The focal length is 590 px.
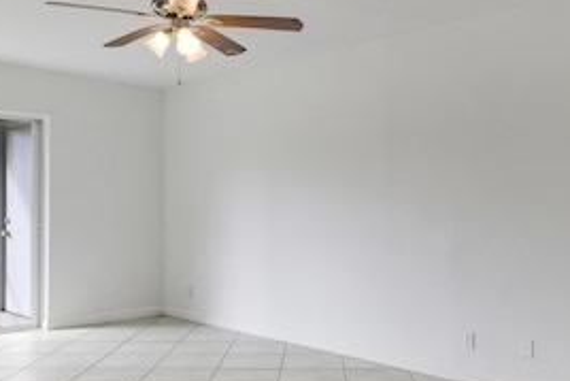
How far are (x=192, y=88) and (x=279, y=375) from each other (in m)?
3.46

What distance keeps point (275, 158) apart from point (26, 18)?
2334 mm

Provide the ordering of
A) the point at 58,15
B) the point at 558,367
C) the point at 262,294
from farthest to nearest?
the point at 262,294, the point at 58,15, the point at 558,367

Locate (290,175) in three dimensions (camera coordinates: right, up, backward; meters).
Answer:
(0.07, 0.13, -5.49)

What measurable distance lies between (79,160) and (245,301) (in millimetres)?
2283

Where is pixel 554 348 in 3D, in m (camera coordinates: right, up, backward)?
(1.78, -1.04, -3.72)

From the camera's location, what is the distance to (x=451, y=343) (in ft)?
13.9

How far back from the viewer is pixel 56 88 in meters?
6.18

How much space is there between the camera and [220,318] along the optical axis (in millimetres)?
6164

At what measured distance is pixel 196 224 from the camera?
256 inches

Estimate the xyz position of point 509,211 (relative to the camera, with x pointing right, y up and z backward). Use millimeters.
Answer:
(1558, -154, -3967)

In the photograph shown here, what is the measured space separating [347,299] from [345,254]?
38 centimetres

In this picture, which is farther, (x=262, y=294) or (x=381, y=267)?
(x=262, y=294)

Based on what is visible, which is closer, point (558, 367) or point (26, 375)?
point (558, 367)

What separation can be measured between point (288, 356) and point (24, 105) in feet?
11.6

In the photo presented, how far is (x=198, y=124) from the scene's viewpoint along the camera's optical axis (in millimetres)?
6507

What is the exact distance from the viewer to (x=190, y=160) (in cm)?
660

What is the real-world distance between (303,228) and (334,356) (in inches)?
46.2

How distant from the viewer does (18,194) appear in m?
6.34

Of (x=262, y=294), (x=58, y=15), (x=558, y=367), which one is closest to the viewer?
(x=558, y=367)

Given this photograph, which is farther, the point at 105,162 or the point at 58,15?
the point at 105,162

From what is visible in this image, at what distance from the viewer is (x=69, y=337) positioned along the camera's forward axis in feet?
18.9

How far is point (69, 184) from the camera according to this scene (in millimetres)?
6260
